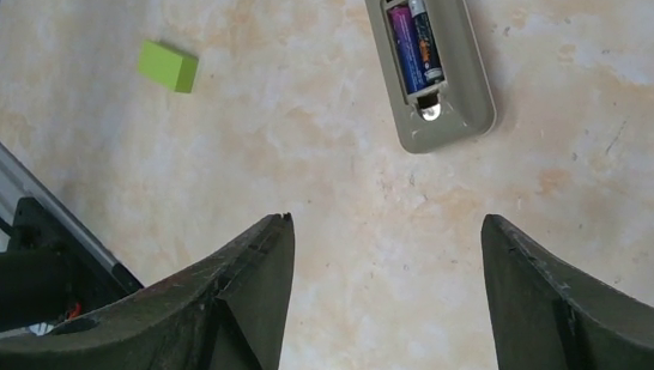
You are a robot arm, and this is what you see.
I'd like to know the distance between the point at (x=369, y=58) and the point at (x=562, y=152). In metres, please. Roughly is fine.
Looks like 0.12 m.

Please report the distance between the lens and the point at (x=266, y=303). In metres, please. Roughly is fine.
Depth: 0.12 m.

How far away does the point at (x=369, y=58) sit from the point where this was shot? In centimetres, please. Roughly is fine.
28 cm.

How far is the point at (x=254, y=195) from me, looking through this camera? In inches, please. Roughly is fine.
About 14 in from the camera.

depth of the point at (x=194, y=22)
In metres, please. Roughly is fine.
Roughly 0.38 m from the viewpoint.

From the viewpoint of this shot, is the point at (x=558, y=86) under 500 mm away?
Yep.

